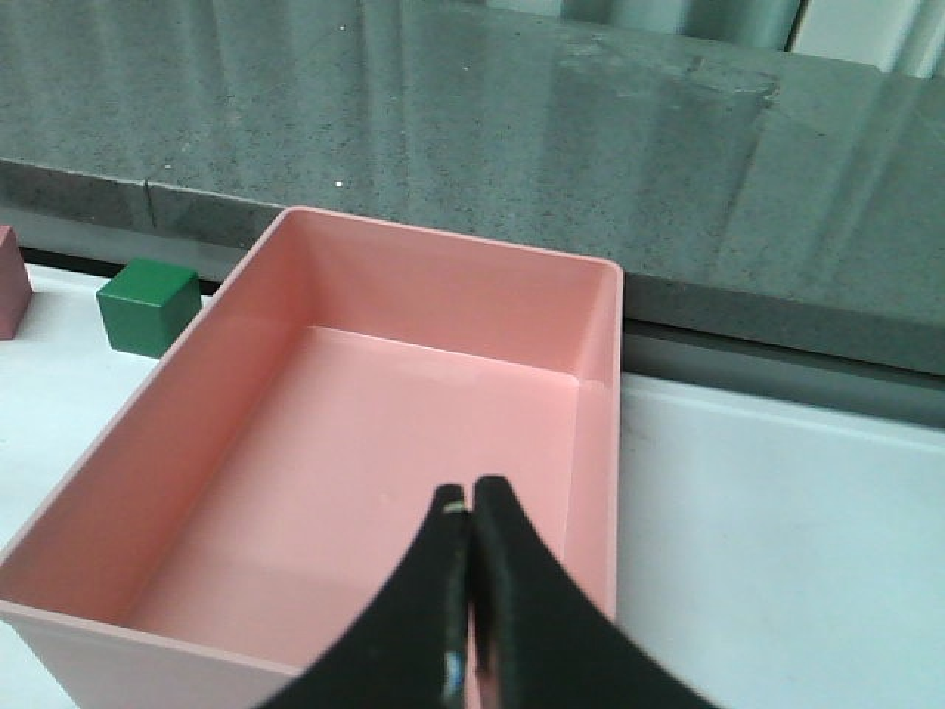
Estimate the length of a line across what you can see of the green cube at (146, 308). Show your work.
True size: about 6.7 cm
Edges: (137, 354), (156, 262)
Size in the image = sqrt((156 - 137)^2 + (354 - 262)^2) = 94 px
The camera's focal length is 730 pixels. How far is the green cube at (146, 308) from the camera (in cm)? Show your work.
Depth = focal length * true size / size in the image = 730 * 6.7 / 94 = 52.0 cm
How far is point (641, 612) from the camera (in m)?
0.408
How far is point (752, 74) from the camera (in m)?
0.896
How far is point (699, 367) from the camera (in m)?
0.557
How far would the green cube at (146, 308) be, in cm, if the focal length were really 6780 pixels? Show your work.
Depth = focal length * true size / size in the image = 6780 * 6.7 / 94 = 483.3 cm
